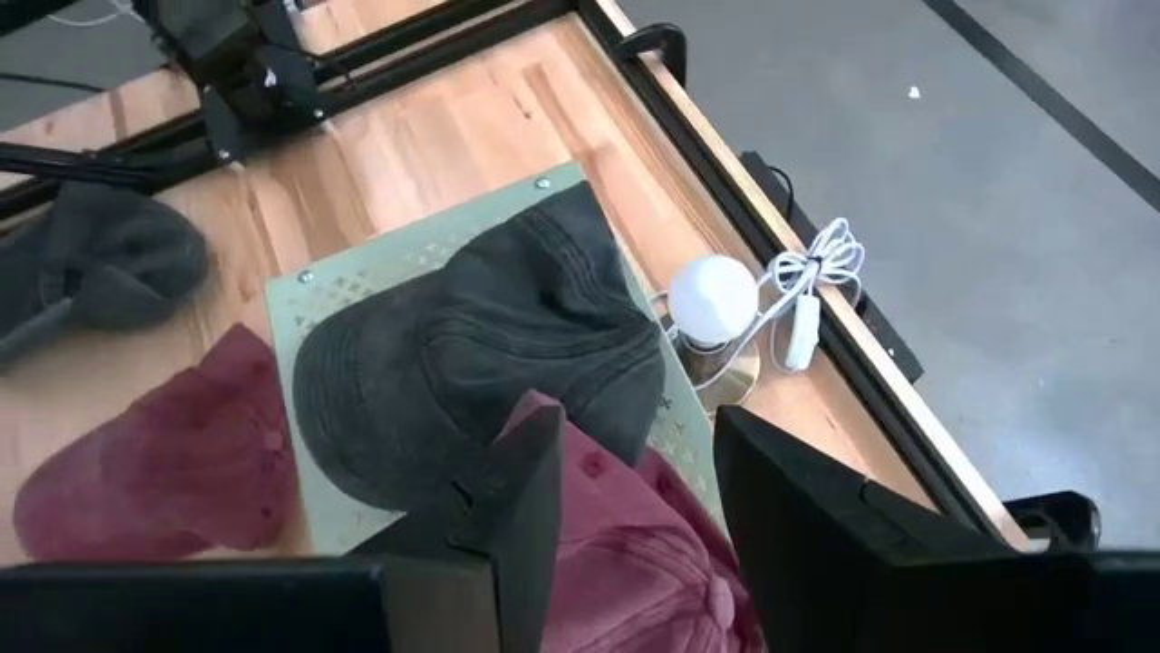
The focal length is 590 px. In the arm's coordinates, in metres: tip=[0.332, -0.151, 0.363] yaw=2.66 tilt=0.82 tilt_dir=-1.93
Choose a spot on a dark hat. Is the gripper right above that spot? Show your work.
Dark hat: at (521, 320)
Where the gripper would land: (664, 524)
Error right in the image ≈ -0.070 m
Error up in the image ≈ 0.111 m
Image right, in the arm's axes = (cos(yaw), sin(yaw)) = (cos(2.66), sin(2.66)) = (-0.886, 0.463)
Image up, in the arm's axes = (-sin(yaw), cos(yaw)) = (-0.463, -0.886)
Move = error right × image right + error up × image up = -0.070 × (-0.886, 0.463) + 0.111 × (-0.463, -0.886) = (0.011, -0.131) m
New position = tip + move = (0.332, -0.151) + (0.011, -0.131) = (0.343, -0.282) m
Distance to move = √(0.011² + (-0.131)²) = 0.131 m
Lined up (within 0.02 m)? 0.131 ≥ 0.02, so no
